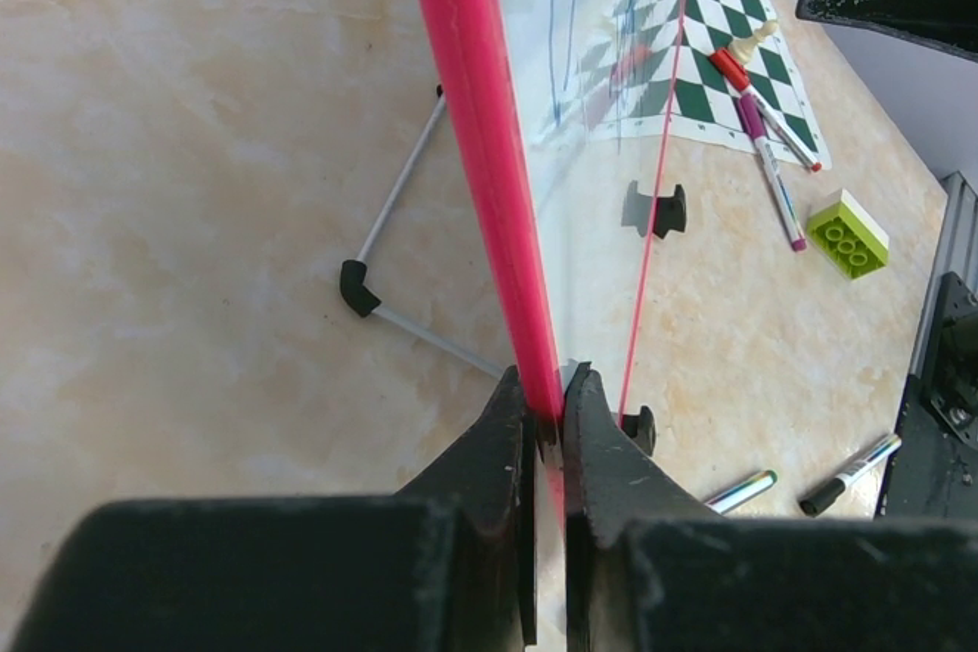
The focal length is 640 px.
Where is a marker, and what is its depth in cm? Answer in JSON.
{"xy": [748, 115], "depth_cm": 53.1}
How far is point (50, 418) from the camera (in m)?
0.207
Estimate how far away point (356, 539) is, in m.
0.040
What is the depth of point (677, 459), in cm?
35.6
